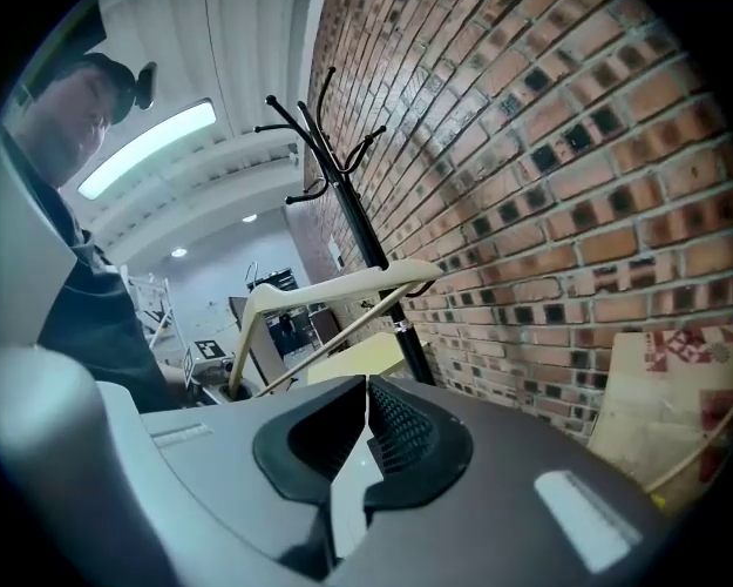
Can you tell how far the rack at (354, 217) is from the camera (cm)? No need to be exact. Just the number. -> 39
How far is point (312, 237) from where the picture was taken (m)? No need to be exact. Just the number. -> 2.39
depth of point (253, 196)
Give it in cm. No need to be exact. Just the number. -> 155
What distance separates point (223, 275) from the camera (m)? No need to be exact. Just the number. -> 3.47
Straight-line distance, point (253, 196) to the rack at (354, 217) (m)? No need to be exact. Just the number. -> 1.86
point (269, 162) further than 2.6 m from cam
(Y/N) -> N
